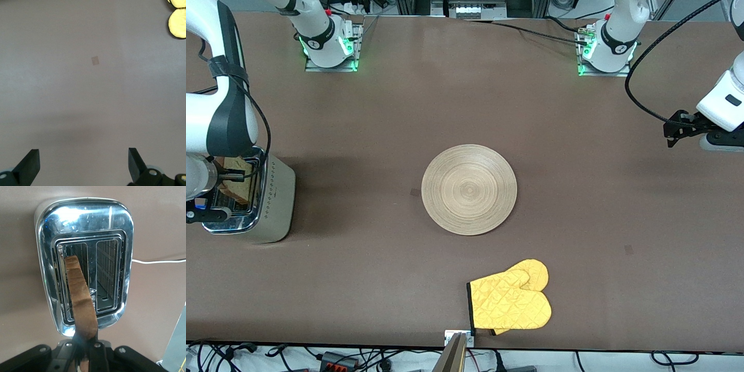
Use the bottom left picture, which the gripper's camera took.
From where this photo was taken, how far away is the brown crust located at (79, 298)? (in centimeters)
Its depth is about 15.1 cm.
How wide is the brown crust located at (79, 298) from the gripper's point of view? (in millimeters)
Roughly 20 mm.
